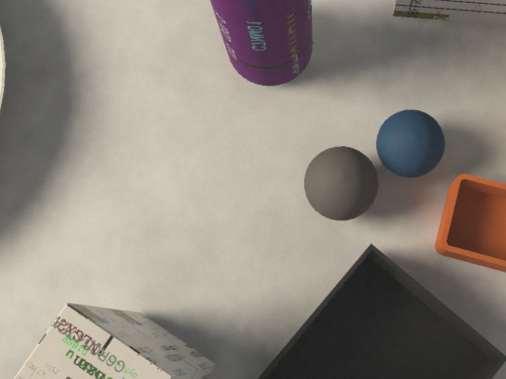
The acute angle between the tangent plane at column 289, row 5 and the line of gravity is 0°.
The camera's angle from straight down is 12°.
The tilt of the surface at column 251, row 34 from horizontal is 90°.
